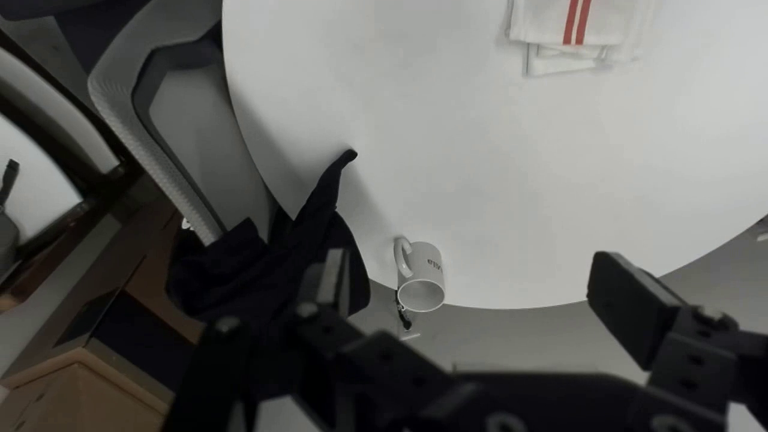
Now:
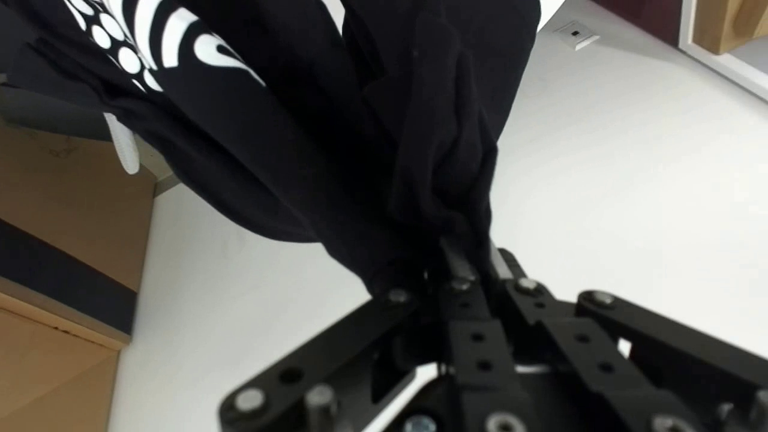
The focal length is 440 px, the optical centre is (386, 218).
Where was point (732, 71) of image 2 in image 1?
out of view
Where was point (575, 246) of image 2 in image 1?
out of view
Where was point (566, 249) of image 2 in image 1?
out of view
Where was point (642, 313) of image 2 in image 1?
on the gripper
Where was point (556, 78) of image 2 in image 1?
[723, 275]
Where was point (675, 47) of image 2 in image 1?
out of view
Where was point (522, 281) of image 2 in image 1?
on the gripper
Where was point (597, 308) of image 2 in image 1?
on the gripper
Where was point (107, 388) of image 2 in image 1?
out of view
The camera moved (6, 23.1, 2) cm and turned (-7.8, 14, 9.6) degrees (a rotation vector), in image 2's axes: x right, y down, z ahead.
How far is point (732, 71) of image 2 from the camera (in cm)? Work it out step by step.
Same point in image 1: out of view, so can't triangulate
Depth by eye ≈ 86.5 cm
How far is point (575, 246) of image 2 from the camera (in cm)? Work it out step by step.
Same point in image 1: out of view, so can't triangulate
Depth by eye ≈ 83.9 cm
